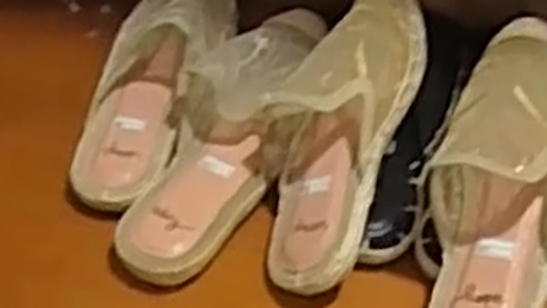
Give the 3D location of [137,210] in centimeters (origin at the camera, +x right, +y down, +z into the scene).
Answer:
(-9.3, 3.9, 69.4)

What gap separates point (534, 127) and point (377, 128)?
0.10 m

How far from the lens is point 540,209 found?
65.4cm

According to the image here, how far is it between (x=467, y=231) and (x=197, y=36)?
10.29 inches

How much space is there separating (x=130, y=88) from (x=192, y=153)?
3.40 inches

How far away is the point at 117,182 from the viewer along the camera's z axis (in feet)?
2.38

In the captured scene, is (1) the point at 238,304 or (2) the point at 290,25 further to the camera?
(2) the point at 290,25

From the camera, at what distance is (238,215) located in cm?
70.9

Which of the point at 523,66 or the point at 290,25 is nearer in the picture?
the point at 523,66

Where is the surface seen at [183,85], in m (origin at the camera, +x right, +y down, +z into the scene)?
(-0.068, -0.051, 0.770)

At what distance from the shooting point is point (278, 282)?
26.74 inches

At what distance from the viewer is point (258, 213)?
2.408 ft

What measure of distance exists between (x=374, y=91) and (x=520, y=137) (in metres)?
0.10

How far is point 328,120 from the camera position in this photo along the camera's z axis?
0.73 m

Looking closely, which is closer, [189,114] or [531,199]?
[531,199]

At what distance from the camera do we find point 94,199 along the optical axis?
0.72m

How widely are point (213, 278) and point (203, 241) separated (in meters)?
0.03

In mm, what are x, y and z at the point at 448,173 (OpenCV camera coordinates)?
(115, 13, 697)

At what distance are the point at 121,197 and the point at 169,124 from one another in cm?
7.3

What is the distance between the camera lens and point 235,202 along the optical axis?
710 mm

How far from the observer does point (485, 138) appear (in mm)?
658
